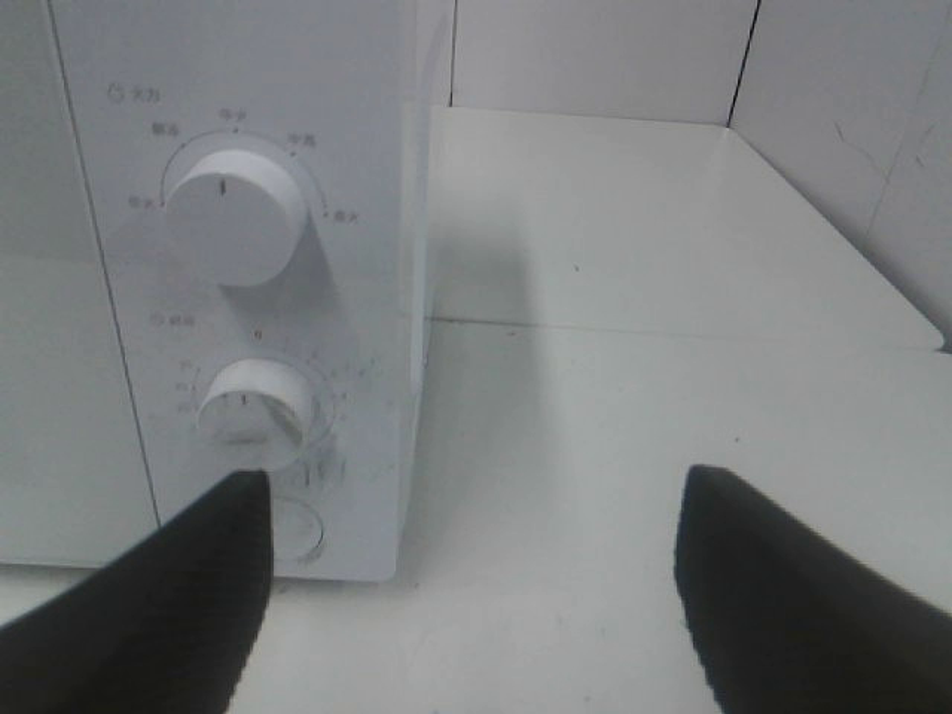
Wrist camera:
Moving forward 7 cm along where it's aimed, does the hand stay short of the round button at (235, 211)? yes
Q: in the tool frame, how should the end effector translate to align with the round button at (235, 211)? Roughly is fine. Reply in plain English. You'd go 7 cm left and 3 cm up.
